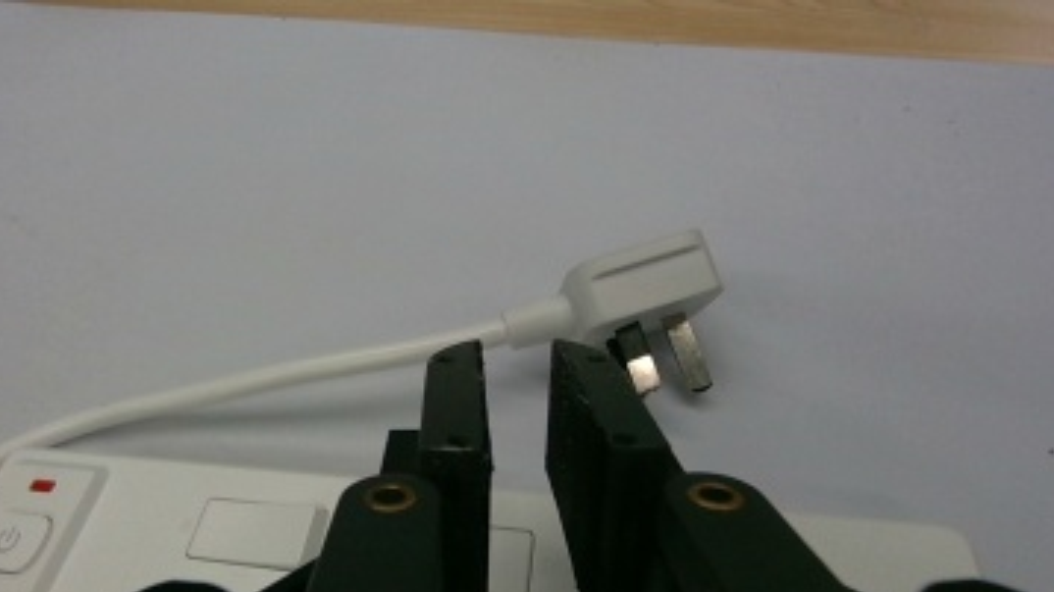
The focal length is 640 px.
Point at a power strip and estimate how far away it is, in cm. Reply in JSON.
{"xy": [92, 525], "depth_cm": 14.3}
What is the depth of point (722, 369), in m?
0.171
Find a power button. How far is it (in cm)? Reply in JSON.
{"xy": [13, 534], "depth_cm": 14.4}
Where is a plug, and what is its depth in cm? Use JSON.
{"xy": [634, 293], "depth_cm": 15.1}
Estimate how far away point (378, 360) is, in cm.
16.6
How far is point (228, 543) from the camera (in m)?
0.135
